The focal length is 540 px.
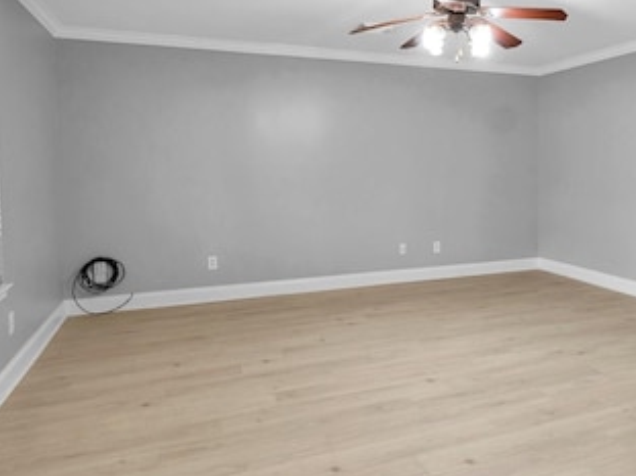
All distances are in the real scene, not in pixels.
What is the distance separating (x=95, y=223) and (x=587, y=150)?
15.0 ft

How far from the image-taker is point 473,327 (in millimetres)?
3983

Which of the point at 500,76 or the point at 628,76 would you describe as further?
the point at 500,76

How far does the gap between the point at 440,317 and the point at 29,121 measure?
3186 mm

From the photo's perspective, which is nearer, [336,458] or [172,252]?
[336,458]

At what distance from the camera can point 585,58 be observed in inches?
189

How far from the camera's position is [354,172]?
5.31 m

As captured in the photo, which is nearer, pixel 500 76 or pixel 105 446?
pixel 105 446

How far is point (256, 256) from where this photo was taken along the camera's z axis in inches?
205

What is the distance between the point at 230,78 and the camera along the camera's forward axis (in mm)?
4942

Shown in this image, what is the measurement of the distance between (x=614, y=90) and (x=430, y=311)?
8.97 ft

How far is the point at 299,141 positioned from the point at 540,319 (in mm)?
2707

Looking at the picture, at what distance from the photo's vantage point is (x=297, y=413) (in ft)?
9.35

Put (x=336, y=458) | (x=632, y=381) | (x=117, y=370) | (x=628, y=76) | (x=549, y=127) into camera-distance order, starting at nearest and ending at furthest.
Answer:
(x=336, y=458) → (x=632, y=381) → (x=117, y=370) → (x=628, y=76) → (x=549, y=127)

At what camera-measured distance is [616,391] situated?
9.05ft

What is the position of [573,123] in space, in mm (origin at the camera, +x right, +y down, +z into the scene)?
(2686, -1200, 5132)

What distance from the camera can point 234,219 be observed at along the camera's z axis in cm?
513

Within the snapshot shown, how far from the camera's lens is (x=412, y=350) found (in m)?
3.61

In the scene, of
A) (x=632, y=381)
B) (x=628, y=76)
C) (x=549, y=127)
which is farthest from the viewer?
(x=549, y=127)

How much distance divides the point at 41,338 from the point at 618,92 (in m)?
5.05

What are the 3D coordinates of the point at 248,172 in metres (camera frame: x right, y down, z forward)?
(-0.58, -0.62, 5.10)

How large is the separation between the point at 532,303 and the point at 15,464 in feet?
12.0

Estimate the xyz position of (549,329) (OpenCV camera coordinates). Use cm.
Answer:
(174, 69, 382)
